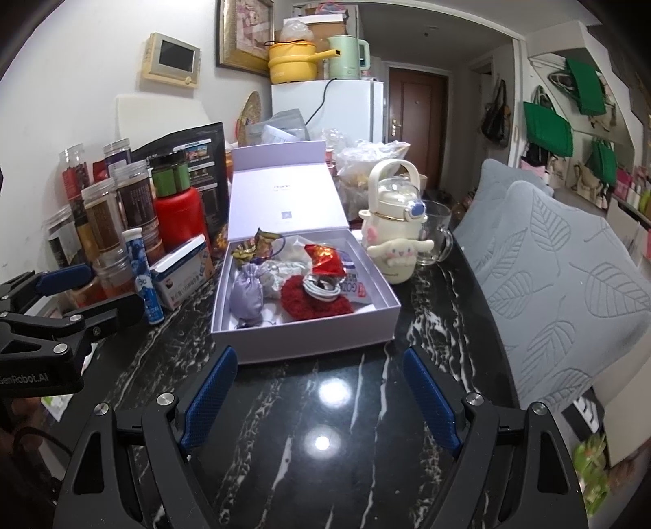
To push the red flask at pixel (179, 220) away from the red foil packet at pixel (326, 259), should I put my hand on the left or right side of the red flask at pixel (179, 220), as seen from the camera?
Right.
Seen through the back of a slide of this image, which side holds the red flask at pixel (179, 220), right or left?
Right.
